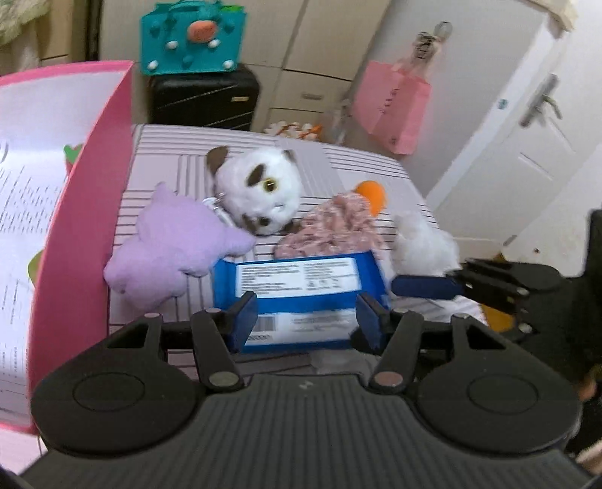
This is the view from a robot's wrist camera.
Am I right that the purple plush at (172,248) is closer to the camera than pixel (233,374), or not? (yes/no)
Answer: no
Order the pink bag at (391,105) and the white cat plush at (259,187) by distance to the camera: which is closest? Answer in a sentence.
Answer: Of the pink bag at (391,105) and the white cat plush at (259,187), the lower depth value goes to the white cat plush.
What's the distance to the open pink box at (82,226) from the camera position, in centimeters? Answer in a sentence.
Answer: The depth of the open pink box at (82,226) is 12.2 cm.
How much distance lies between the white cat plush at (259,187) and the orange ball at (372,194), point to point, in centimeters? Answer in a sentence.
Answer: The distance of the white cat plush at (259,187) from the orange ball at (372,194) is about 14.7 cm.
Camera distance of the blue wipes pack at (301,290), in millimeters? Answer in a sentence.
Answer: Measured from the camera, the blue wipes pack at (301,290) is 200 mm away.
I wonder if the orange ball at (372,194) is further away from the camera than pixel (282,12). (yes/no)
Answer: no
